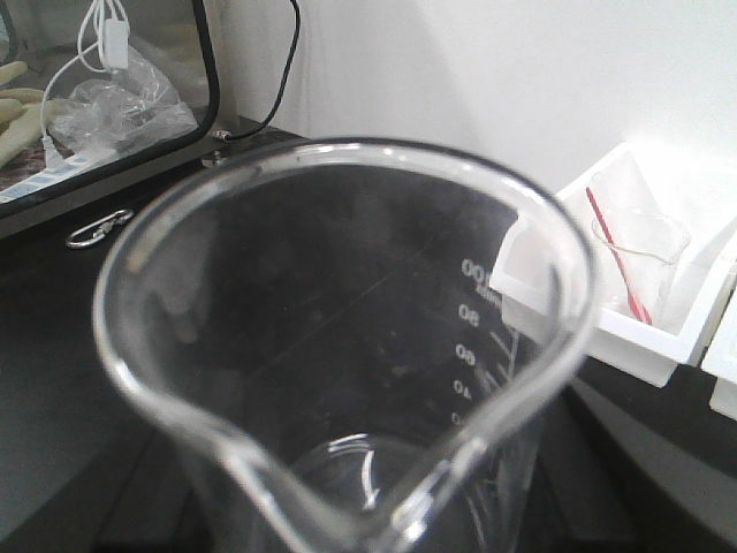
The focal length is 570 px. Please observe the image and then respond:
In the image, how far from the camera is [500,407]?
3.22 inches

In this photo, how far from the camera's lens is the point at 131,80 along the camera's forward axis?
77.6cm

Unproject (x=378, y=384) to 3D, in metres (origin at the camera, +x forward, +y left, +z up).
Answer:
(0.122, -0.002, -0.027)

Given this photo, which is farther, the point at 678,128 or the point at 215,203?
the point at 678,128

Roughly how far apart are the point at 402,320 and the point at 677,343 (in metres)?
0.396

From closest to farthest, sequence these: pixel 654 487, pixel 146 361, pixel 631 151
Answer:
pixel 654 487
pixel 146 361
pixel 631 151

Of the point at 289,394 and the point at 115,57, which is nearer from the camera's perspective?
the point at 289,394

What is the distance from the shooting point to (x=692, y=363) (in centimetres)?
48.9

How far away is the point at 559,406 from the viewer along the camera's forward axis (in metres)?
0.095

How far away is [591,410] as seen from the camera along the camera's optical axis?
0.090 m

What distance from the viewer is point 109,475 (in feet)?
0.262

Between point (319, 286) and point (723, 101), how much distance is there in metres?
0.562

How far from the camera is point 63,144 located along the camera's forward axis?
0.747 m

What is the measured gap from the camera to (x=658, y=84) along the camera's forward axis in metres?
0.570

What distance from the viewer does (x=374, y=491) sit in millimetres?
117

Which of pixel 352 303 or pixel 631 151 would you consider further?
pixel 631 151

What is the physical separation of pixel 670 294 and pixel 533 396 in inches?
19.52

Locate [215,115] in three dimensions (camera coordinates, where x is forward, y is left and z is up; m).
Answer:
(0.847, 0.225, 0.211)

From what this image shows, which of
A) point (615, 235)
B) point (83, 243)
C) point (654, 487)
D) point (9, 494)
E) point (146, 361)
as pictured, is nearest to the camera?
point (654, 487)

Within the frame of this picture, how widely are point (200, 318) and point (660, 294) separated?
504 mm

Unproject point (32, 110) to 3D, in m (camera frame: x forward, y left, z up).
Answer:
(0.703, 0.411, 0.182)

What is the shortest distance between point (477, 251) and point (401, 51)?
0.706 m

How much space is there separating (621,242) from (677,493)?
51.5cm
